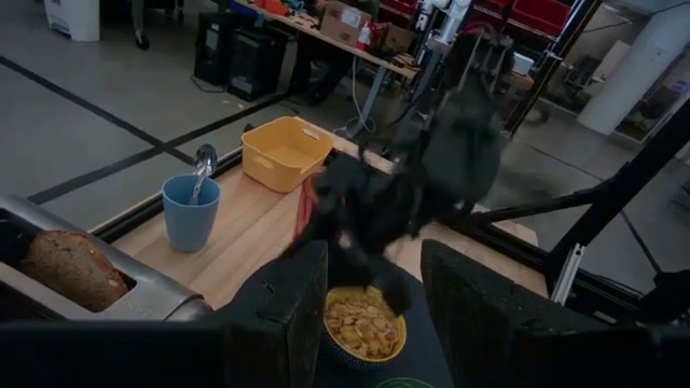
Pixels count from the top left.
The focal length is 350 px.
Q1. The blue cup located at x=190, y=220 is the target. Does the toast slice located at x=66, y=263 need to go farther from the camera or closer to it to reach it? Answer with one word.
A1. Farther.

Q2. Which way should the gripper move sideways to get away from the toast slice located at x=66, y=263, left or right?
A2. Right.

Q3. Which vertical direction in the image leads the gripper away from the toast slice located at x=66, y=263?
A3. Up.

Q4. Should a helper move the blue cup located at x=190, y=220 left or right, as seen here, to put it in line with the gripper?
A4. Right.

